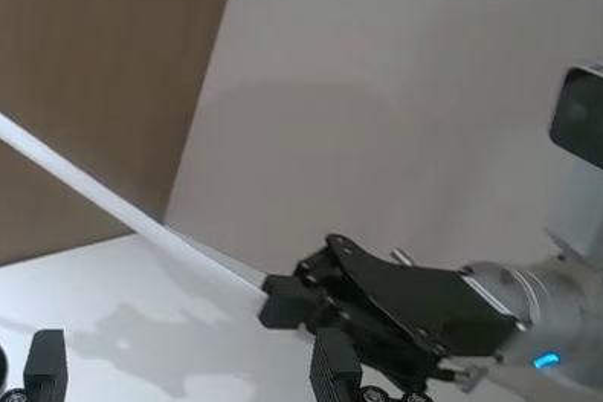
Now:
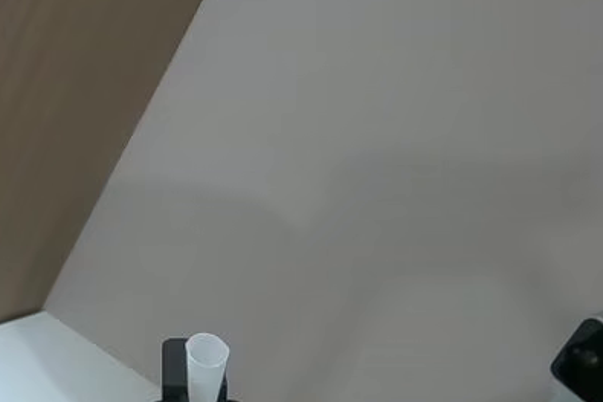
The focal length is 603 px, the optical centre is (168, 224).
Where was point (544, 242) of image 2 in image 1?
out of view
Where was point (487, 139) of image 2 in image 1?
out of view
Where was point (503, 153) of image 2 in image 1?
out of view
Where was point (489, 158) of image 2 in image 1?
out of view
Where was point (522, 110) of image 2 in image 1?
out of view
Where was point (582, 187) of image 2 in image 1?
out of view
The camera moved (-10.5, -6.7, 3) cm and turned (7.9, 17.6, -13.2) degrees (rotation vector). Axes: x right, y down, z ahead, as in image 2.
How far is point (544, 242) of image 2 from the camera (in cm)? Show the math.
Same point in image 1: out of view, so can't triangulate
Estimated depth ≈ 64.7 cm
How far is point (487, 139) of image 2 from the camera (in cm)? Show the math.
Same point in image 1: out of view, so can't triangulate
Estimated depth ≈ 65.9 cm
